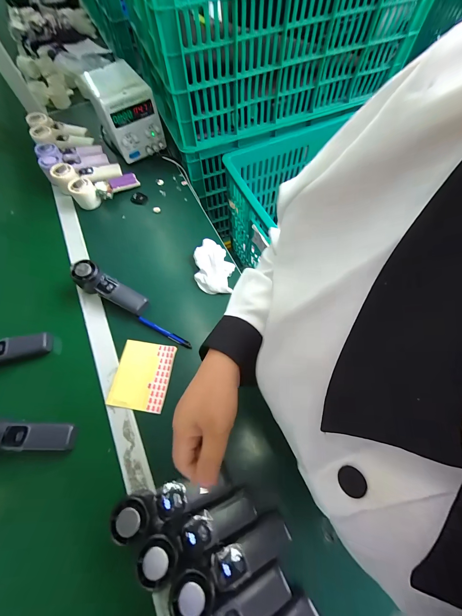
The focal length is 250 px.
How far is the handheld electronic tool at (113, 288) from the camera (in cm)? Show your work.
Opposite edges: (72, 265), (142, 312)
Actual size across the view ~ 17.6 cm
Size in the image = sqrt((142 - 72)**2 + (312 - 265)**2) = 84 px
Distance = focal length * actual size / size in the image = 250 * 17.6 / 84 = 52.4 cm
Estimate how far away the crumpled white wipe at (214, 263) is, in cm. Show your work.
Opposite edges: (211, 239), (212, 295)
Actual size across the view ~ 12.2 cm
Size in the image = sqrt((212 - 211)**2 + (295 - 239)**2) = 56 px
Distance = focal length * actual size / size in the image = 250 * 12.2 / 56 = 54.5 cm
